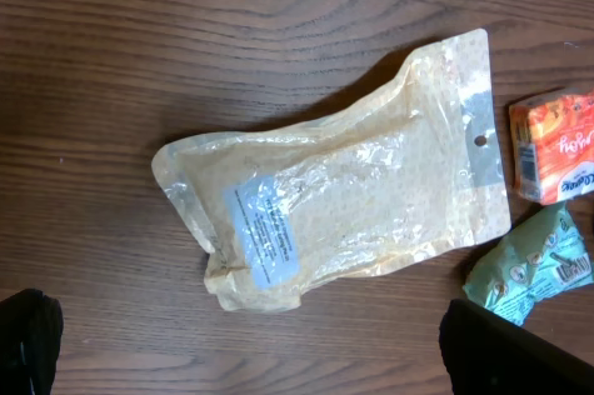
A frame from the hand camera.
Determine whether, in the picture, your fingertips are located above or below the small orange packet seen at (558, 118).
The fingertips appear below the small orange packet seen at (558, 118) in the picture.
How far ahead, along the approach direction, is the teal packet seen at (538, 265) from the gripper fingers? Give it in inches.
Still 6 inches.
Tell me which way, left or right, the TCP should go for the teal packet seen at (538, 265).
Right, as far as I can tell.
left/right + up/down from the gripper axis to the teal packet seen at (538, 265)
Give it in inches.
The sideways and vertical offset from the gripper's axis to the teal packet seen at (538, 265) is 8 inches right and 5 inches down.
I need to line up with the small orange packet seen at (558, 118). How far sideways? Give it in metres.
0.22 metres right, roughly.
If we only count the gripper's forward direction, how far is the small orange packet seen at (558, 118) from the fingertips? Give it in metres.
The small orange packet seen at (558, 118) is 0.19 metres ahead.
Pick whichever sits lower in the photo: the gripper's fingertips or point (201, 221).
In the photo, the gripper's fingertips appear lower than point (201, 221).
